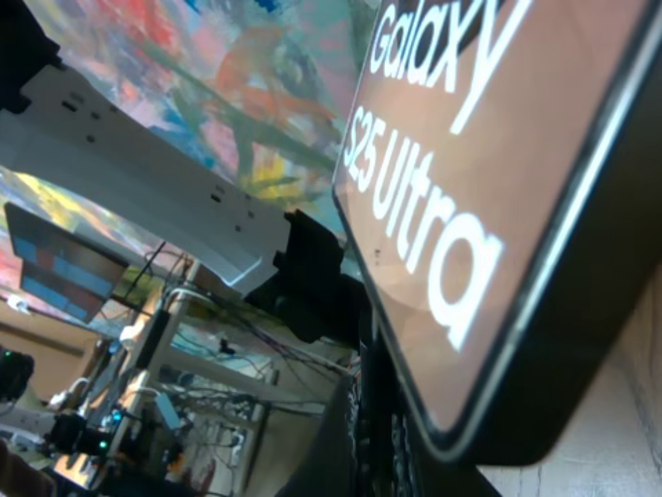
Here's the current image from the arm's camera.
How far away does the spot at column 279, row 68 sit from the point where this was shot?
0.93 m

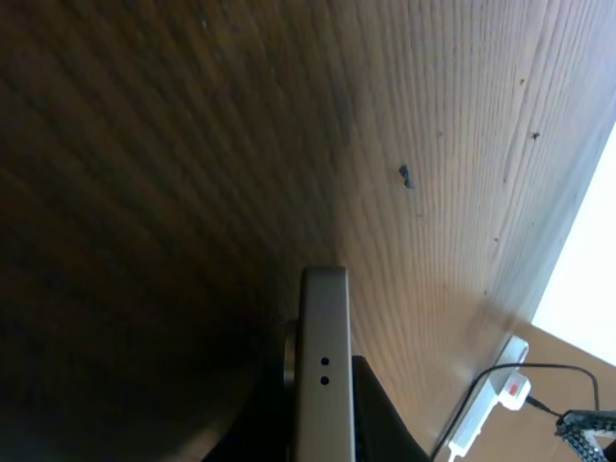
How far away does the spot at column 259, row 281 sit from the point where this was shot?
0.08 m

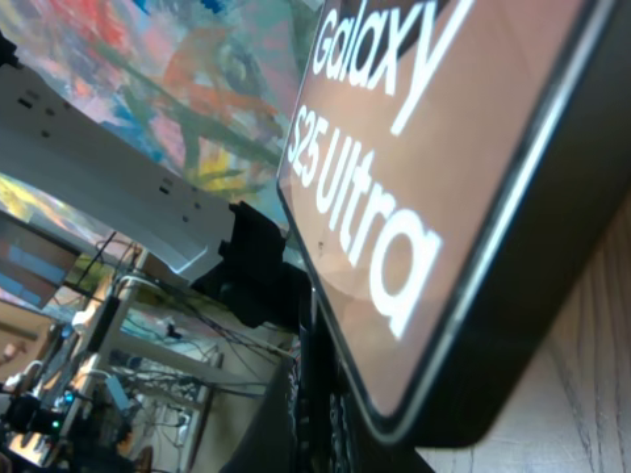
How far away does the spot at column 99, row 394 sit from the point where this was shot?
1.37 m

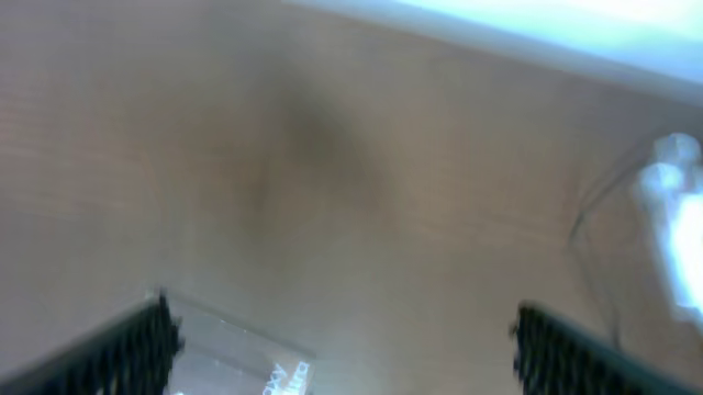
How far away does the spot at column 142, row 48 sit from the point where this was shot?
0.34 m

